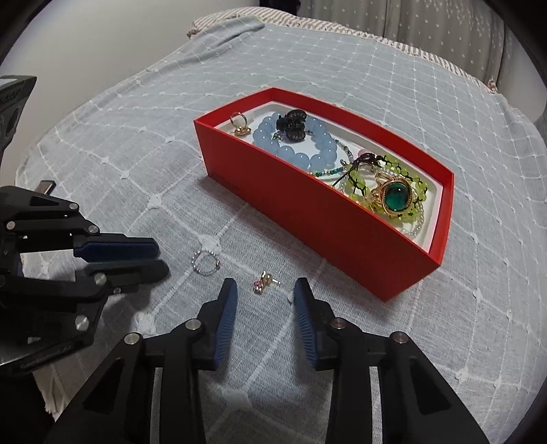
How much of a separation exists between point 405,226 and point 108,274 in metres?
0.172

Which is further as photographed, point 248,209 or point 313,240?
point 248,209

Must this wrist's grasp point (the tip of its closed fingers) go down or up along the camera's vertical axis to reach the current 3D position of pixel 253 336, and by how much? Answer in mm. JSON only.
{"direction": "down", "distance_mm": 22}

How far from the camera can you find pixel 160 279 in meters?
0.122

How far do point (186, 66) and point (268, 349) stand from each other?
76.9 cm

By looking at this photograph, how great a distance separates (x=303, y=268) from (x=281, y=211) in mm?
39

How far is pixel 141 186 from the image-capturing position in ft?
0.562

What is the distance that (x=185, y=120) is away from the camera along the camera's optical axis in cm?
24.3

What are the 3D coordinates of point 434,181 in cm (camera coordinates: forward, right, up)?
(11.6, 12.3, 3.7)

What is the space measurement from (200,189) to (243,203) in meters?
0.041

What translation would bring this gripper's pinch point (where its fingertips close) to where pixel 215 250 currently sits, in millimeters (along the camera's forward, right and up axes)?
(8, -36, 23)

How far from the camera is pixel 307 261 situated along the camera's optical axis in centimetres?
13.3

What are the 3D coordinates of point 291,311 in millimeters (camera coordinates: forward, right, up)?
(114, 14, -47)

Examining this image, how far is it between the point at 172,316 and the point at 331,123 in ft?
0.605

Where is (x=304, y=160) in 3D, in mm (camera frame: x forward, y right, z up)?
(127, 24, 45)

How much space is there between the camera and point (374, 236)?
0.089 meters

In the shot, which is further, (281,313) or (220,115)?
(220,115)

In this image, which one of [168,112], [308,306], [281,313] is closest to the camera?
[308,306]

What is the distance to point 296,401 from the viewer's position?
0.270ft

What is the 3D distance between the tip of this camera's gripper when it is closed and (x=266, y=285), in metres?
0.007

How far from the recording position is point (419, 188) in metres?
0.114

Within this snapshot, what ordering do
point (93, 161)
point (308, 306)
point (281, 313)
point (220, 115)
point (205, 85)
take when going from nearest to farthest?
point (308, 306)
point (281, 313)
point (220, 115)
point (93, 161)
point (205, 85)

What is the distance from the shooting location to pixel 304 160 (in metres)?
0.127

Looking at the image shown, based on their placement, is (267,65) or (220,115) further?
(267,65)

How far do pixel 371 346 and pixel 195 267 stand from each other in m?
0.111

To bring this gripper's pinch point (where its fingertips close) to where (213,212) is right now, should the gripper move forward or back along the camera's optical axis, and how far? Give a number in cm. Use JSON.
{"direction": "forward", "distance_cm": 2.6}

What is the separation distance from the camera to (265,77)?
35.7 cm
